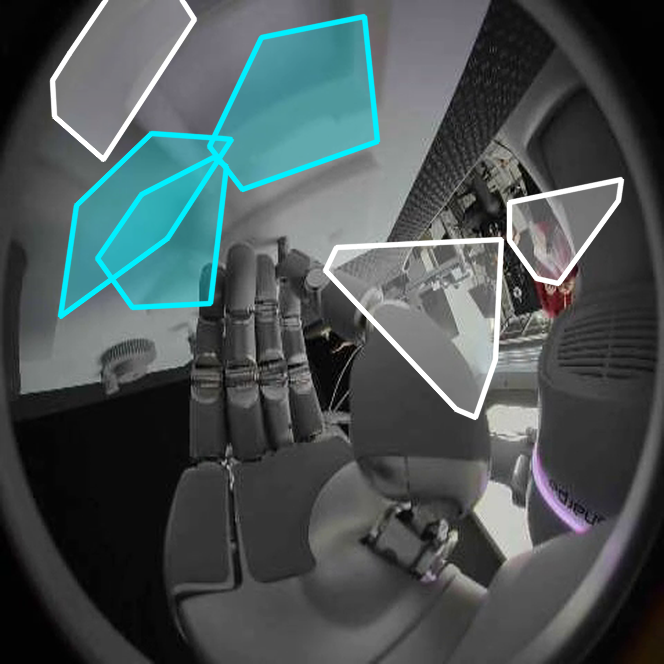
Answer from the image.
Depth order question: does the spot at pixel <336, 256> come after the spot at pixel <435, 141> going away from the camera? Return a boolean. True
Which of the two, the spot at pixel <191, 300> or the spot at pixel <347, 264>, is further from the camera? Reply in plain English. Between the spot at pixel <347, 264> and the spot at pixel <191, 300>, the one that lies farther from the camera is the spot at pixel <347, 264>.
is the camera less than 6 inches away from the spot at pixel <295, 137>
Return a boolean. True
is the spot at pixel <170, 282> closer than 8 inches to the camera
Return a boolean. True
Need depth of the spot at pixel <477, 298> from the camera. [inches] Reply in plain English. The range from the camera to the spot at pixel <477, 298> is 88.7 inches.
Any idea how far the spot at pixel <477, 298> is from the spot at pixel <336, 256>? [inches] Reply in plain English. The 3D distance between the spot at pixel <477, 298> and the spot at pixel <336, 256> comes to 120.5 inches.
